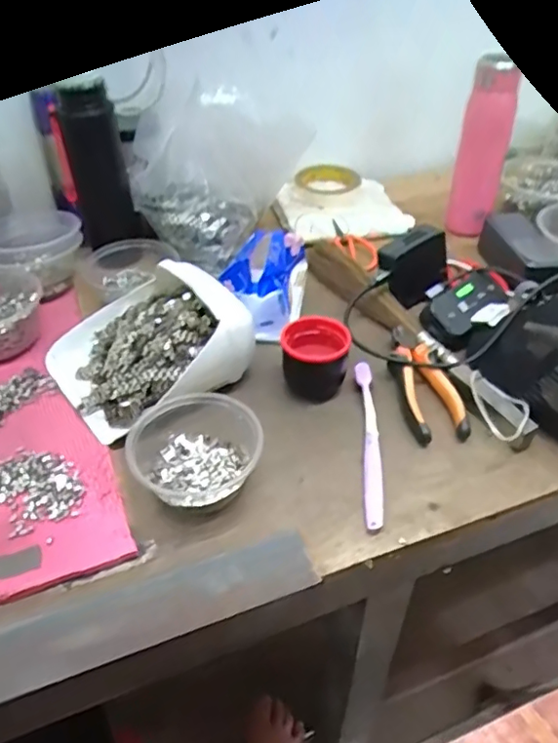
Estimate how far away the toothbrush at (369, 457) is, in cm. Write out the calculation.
Opposite edges: (364, 361), (375, 532)
Actual size across the line of sight ≈ 15.3 cm
Size in the image = √((375 - 364)² + (532 - 361)²) = 171 px
Focal length ≈ 580 px
Depth = focal length · actual size / size in the image = 580 · 15.3 / 171 = 51.9 cm
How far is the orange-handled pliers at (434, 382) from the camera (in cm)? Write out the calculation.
Opposite edges: (402, 326), (459, 441)
Actual size across the line of sight ≈ 12.8 cm
Size in the image = √((459 - 402)² + (441 - 326)²) = 128 px
Depth = focal length · actual size / size in the image = 580 · 12.8 / 128 = 58.0 cm
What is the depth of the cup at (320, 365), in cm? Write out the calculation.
Opposite edges: (315, 315), (315, 403)
Actual size across the line of sight ≈ 8.7 cm
Size in the image = 403 - 315 = 88 px
Depth = focal length · actual size / size in the image = 580 · 8.7 / 88 = 57.3 cm
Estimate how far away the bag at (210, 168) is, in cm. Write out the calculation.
Opposite edges: (293, 116), (192, 264)
Actual size across the line of sight ≈ 23.3 cm
Size in the image = √((293 - 192)² + (264 - 116)²) = 179 px
Depth = focal length · actual size / size in the image = 580 · 23.3 / 179 = 75.5 cm
